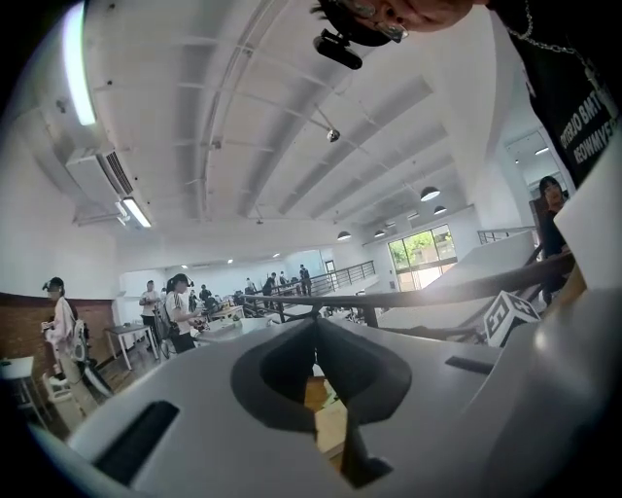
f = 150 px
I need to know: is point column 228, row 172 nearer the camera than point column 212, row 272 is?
Yep
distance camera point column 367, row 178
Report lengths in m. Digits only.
3.88
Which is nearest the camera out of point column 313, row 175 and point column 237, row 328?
point column 237, row 328
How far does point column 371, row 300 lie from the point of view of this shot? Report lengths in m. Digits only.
0.82
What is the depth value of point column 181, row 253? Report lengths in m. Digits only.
3.08
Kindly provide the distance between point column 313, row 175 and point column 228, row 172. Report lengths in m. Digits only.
1.99
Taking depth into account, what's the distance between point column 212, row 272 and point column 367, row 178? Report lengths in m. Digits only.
5.95
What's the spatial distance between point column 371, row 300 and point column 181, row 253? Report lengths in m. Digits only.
4.39
